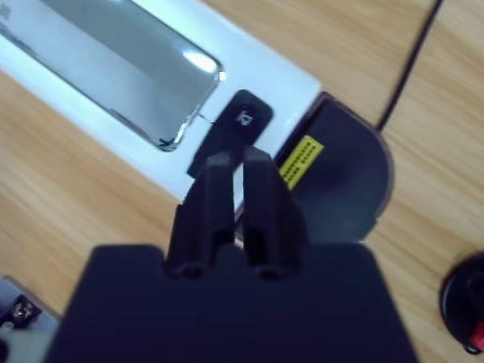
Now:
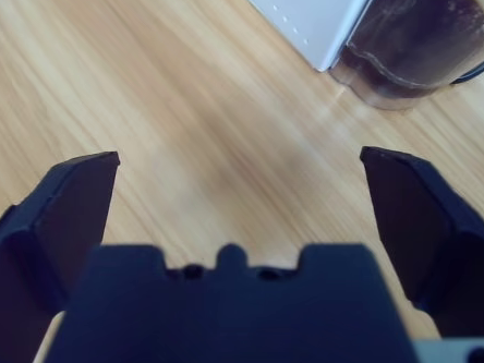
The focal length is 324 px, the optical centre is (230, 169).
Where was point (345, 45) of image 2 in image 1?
[245, 194]
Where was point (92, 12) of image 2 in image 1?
[83, 186]
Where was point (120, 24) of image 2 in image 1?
[104, 190]
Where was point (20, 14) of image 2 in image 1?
[39, 199]
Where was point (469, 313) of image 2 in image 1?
on the gripper
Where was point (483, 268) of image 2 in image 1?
on the gripper
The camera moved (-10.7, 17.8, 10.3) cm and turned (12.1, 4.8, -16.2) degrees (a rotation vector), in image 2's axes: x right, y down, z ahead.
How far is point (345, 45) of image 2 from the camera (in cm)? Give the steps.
Same point in image 1: (245, 194)
Lens distortion: small
With the camera's turn undone = (245, 194) rotated by (-12.1, -4.8, 16.2) degrees = (200, 264)
Shift in y = 264 − 45 = 219 px
Pixels from centre = 264 − 169 = 95 px
Depth = (focal length × move down − pixels from centre × move ahead) ÷ shift = (324 × 17.8 − 95 × 10.3) ÷ 219 = (5767.2 − 978.5) ÷ 219 = 4788.7 ÷ 219 = 21.9 cm
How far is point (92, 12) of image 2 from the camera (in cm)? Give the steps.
Same point in image 1: (83, 186)
Lens distortion: small
With the camera's turn undone = (83, 186) rotated by (-12.1, -4.8, 16.2) degrees = (37, 209)
Shift in y = 209 − 12 = 197 px
Pixels from centre = 209 − 169 = 40 px
Depth = (focal length × move down − pixels from centre × move ahead) ÷ shift = (324 × 17.8 − 40 × 10.3) ÷ 197 = (5767.2 − 412) ÷ 197 = 5355.2 ÷ 197 = 27.2 cm
